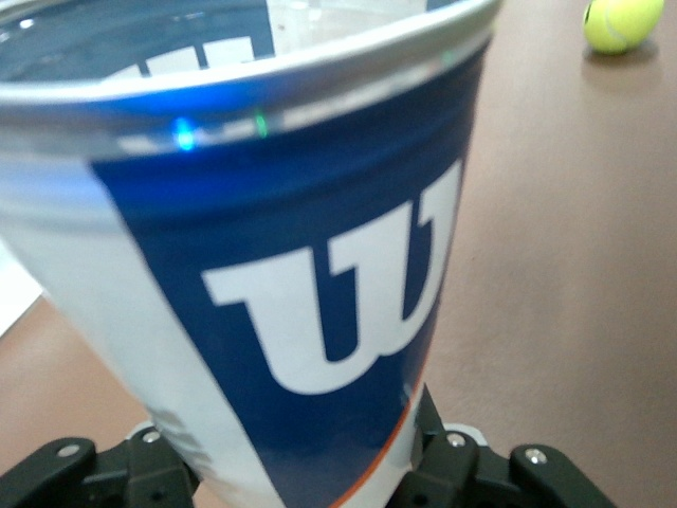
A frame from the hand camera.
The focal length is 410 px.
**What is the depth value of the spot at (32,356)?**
roughly 33.3 centimetres

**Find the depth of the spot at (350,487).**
roughly 10.8 centimetres

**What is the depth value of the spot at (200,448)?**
roughly 9.0 centimetres

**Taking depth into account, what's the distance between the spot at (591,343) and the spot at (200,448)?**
roughly 22.8 centimetres

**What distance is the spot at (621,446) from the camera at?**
roughly 19.8 centimetres

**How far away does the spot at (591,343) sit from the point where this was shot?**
roughly 23.5 centimetres

